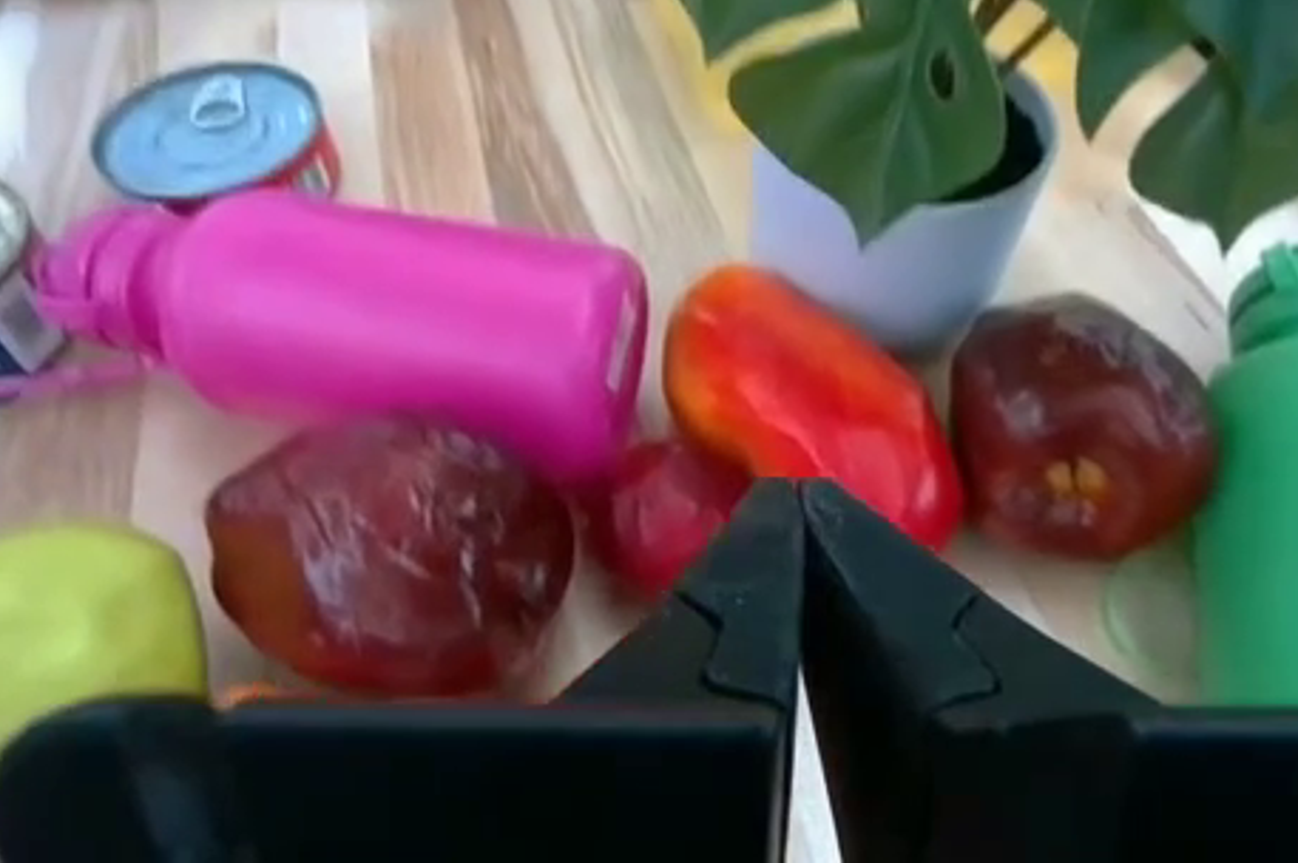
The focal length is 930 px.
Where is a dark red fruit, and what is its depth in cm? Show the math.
Position in the image: (390, 549)
Endpoints: (214, 559), (572, 559)
Size in pixels = 572 − 214 = 358 px
Actual size ≈ 8.8 cm
Depth = focal length × actual size / size in pixels = 930 × 8.8 / 358 = 22.9 cm
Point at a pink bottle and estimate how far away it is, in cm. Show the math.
Position in the image: (353, 308)
Endpoints: (36, 271), (641, 370)
Size in pixels = √((641 − 36)² + (370 − 271)²) = 613 px
Actual size ≈ 18.4 cm
Depth = focal length × actual size / size in pixels = 930 × 18.4 / 613 = 27.9 cm
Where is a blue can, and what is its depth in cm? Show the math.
Position in the image: (211, 132)
Endpoints: (91, 141), (326, 123)
Size in pixels = √((326 − 91)² + (141 − 123)²) = 236 px
Actual size ≈ 8.9 cm
Depth = focal length × actual size / size in pixels = 930 × 8.9 / 236 = 35.1 cm
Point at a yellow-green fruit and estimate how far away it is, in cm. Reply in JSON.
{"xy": [9, 651], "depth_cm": 19.5}
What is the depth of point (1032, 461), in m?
0.253
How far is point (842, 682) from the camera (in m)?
0.079
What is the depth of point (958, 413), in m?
0.273
